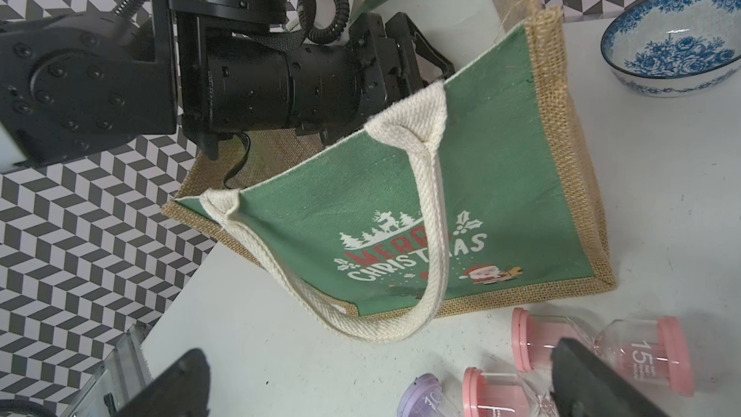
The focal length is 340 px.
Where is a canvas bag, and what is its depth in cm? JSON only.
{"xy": [443, 215], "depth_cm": 17.5}
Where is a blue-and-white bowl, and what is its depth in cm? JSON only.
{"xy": [676, 45], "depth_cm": 36.3}
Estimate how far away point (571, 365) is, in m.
0.081
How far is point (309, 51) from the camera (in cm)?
23.7
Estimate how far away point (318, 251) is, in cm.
23.1
